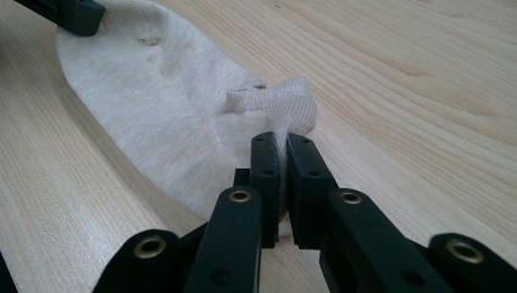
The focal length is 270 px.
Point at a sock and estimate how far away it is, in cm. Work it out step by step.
Position in the image: (159, 115)
Edge pixels: (127, 156), (212, 43)
Size in the image = sqrt((212 - 127)^2 + (156 - 43)^2) = 141 px
Physical size: about 8.2 cm
Distance = focal length * physical size / size in the image = 270 * 8.2 / 141 = 15.7 cm
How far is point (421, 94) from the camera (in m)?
0.184
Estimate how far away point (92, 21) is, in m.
0.145
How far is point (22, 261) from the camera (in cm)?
12.1
